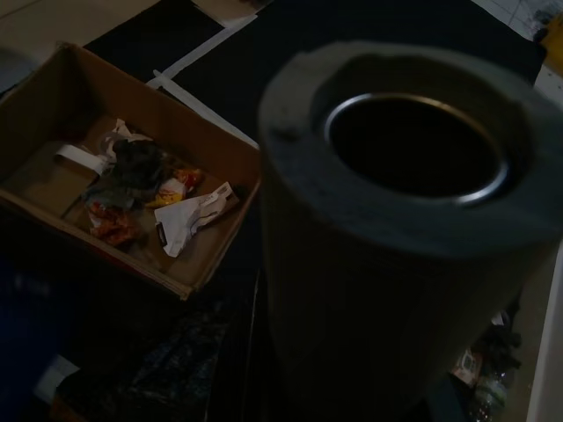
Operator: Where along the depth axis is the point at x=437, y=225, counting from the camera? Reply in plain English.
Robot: The range from the camera to the point at x=437, y=225 is 4 cm.
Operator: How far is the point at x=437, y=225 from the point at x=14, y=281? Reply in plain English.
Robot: The estimated distance from the point at x=14, y=281 to the point at x=437, y=225 is 78 cm.
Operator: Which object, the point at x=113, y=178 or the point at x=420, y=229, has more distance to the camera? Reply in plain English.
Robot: In terms of distance to the camera, between the point at x=113, y=178 and the point at x=420, y=229 the larger belongs to the point at x=113, y=178.
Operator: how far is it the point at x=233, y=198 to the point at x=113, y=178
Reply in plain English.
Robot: distance from the point at x=233, y=198 to the point at x=113, y=178 is roughly 24 cm
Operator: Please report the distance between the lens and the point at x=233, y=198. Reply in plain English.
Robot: Measured from the camera, the point at x=233, y=198 is 72 cm away.
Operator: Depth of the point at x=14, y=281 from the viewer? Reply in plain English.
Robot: The image puts the point at x=14, y=281 at a depth of 63 cm.
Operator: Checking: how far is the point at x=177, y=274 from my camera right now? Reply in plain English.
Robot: As far as I can tell, the point at x=177, y=274 is 68 cm from the camera.
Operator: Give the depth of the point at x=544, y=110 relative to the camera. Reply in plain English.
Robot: As far as I can tell, the point at x=544, y=110 is 5 cm from the camera.
